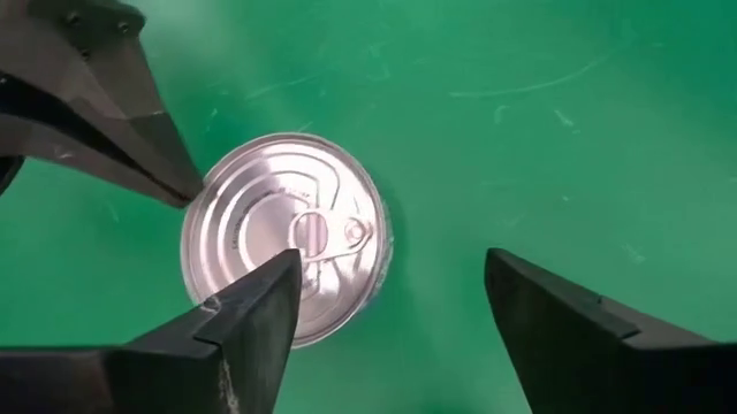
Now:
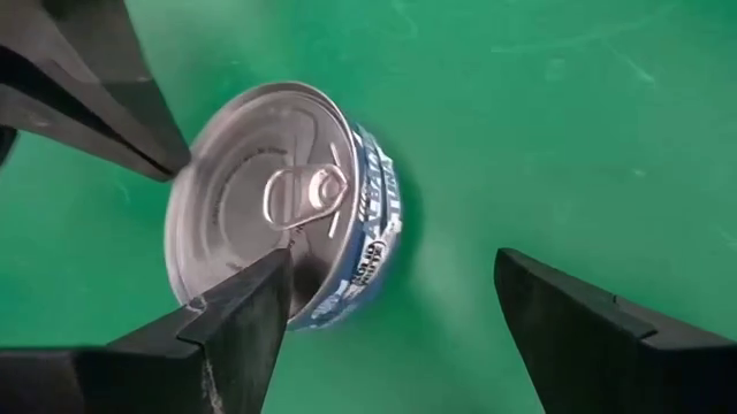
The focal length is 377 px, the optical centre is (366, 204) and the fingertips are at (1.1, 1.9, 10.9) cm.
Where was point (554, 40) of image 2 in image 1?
[500, 90]
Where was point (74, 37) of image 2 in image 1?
[96, 78]
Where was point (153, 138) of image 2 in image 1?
[172, 169]
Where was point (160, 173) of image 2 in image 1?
[175, 200]
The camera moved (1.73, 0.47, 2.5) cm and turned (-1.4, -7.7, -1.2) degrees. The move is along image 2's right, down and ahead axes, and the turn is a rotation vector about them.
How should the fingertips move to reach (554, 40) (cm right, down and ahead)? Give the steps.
Same point in image 1: (500, 90)
Lens distortion: small
With the camera's turn undone = (500, 90) rotated by (1.4, 7.7, 1.2) degrees = (564, 76)
Shift in y = 76 − 40 = 36 px
Pixels from centre = 76 − 204 = -128 px
Depth = (focal length × move down − pixels from centre × move ahead) / shift = (377 × 0.47 − (-128) × 2.5) / 36 = (177.19 − (-320)) / 36 = 497.19 / 36 = 13.8 cm
Right of the camera ≈ 7.0 cm
Down from the camera ≈ -6.1 cm
Offset = (right, down, depth) − fingertips = (7.0, -6.1, 13.8) − (1.1, 1.9, 10.9) = (5.9, -8.0, 2.9) cm
If I closed now, would that point be between the fingertips? no
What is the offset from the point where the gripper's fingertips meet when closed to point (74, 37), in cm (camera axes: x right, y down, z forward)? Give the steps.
Same point in image 1: (96, 78)
Lens distortion: small
With the camera's turn undone = (96, 78) rotated by (1.4, 7.7, 1.2) degrees = (167, 73)
Shift in x = 167 − 74 = 93 px
Pixels from centre = 167 − 366 = -199 px
Depth = (focal length × move right − pixels from centre × move ahead) / shift = (377 × 1.73 − (-199) × 2.5) / 93 = (652.21 − (-497.5)) / 93 = 1149.71 / 93 = 12.4 cm
Right of the camera ≈ -9.8 cm
Down from the camera ≈ -5.6 cm
Offset = (right, down, depth) − fingertips = (-9.8, -5.6, 12.4) − (1.1, 1.9, 10.9) = (-10.9, -7.5, 1.5) cm
If I closed now, would that point be between the fingertips? no
